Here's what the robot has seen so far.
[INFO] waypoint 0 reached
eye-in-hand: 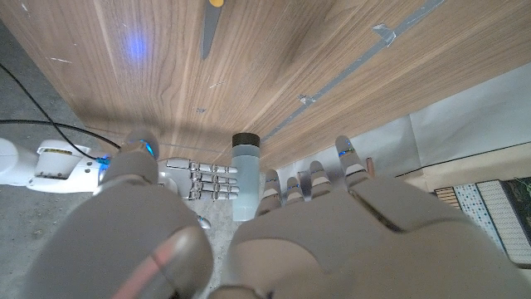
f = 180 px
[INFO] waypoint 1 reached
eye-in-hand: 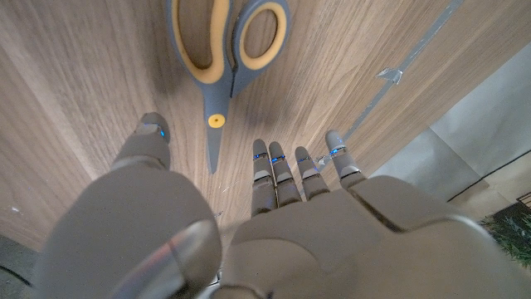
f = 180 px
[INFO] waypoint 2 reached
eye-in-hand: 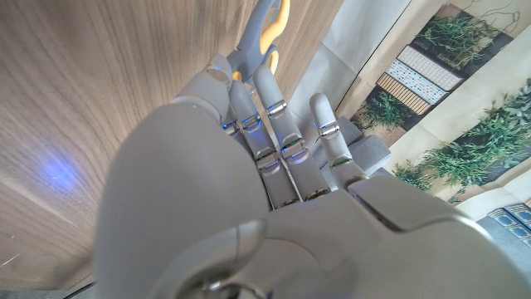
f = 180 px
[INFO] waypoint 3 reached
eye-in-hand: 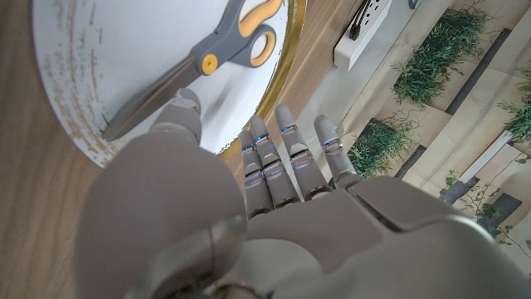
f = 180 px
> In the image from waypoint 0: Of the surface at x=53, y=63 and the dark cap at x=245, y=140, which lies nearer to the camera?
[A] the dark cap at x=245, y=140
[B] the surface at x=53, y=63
[B]
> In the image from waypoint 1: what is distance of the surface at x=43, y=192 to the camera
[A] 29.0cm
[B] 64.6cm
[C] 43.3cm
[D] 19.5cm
[D]
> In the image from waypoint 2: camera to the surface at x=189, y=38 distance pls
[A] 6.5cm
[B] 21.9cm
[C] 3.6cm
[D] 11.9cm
[B]
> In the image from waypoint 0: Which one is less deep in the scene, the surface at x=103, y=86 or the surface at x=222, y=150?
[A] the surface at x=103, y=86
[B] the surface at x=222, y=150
[A]
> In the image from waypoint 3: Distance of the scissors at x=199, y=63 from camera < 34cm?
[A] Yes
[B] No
[A]
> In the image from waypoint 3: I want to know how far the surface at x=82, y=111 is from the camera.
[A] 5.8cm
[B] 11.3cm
[B]
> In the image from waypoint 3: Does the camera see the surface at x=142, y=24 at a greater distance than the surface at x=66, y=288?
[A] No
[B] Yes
[A]
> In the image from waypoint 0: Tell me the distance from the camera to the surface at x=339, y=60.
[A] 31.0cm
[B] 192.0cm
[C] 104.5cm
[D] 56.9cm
[A]
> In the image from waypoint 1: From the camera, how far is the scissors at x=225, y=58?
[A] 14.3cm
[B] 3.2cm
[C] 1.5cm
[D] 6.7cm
[A]
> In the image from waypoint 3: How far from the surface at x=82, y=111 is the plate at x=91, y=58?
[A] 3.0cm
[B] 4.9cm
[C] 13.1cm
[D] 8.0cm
[A]
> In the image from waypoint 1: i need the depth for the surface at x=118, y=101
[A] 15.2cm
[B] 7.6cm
[A]
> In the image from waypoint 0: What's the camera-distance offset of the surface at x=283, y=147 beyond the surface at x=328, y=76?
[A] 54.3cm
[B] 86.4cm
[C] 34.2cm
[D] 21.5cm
[C]
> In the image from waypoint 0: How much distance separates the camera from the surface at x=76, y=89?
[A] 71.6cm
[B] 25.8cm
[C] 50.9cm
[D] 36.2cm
[D]
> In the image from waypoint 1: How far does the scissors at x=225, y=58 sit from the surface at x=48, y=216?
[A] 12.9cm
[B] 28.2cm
[B]
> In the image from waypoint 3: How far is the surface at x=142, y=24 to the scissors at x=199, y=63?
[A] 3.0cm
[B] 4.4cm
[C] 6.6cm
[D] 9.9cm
[B]
